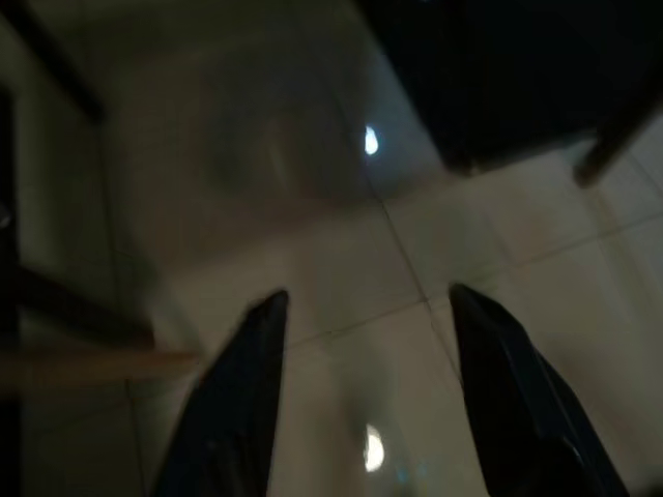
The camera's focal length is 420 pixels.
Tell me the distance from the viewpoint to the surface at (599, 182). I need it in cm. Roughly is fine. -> 88 centimetres.
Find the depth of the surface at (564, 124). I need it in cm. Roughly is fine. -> 92 centimetres.
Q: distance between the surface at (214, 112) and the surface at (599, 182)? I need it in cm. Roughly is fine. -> 84 centimetres.
